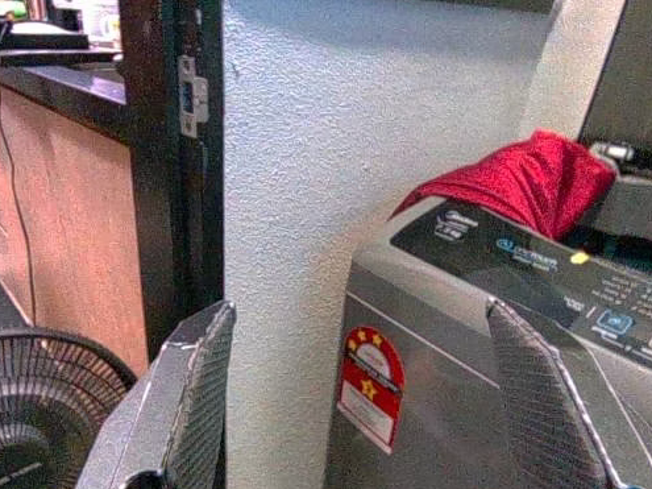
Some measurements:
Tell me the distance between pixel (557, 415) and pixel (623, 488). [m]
0.015 metres
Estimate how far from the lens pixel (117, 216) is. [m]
0.754 metres
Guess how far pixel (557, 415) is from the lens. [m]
0.082 metres
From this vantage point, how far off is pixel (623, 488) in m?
0.068 metres
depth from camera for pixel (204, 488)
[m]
0.082 metres
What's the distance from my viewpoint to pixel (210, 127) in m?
0.459 metres
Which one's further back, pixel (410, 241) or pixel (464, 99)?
pixel (464, 99)
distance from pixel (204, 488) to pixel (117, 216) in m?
0.732 metres
